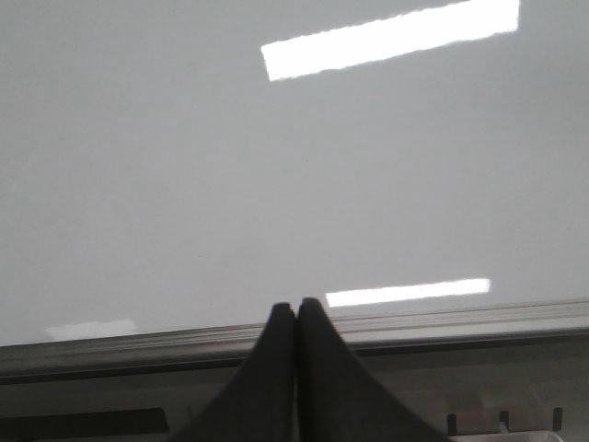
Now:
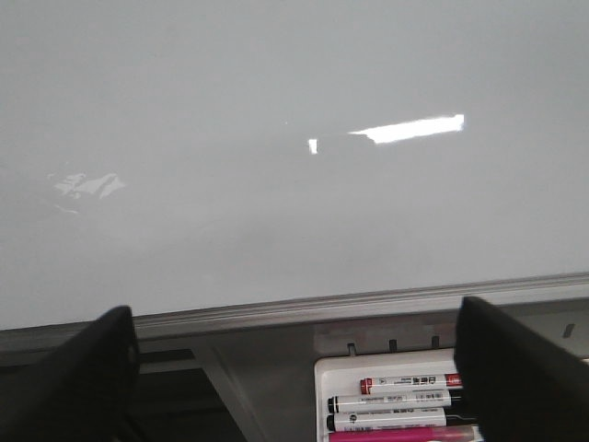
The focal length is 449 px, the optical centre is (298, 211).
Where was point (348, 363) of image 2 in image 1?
out of view
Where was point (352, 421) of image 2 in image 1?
out of view
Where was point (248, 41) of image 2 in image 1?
[257, 71]
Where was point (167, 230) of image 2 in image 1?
[158, 241]
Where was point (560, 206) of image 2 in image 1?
[568, 222]
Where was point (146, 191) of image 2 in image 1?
[145, 201]
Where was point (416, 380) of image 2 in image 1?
out of view
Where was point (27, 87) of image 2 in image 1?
[57, 109]
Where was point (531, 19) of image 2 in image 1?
[513, 51]
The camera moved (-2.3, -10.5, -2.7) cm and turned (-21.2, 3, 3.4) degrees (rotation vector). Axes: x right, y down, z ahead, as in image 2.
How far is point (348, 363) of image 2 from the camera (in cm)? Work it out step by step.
In image 1: out of view, so can't triangulate
Estimated depth ~ 44.5 cm
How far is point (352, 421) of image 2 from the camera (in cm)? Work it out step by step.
In image 1: out of view, so can't triangulate
Estimated depth ~ 41.2 cm
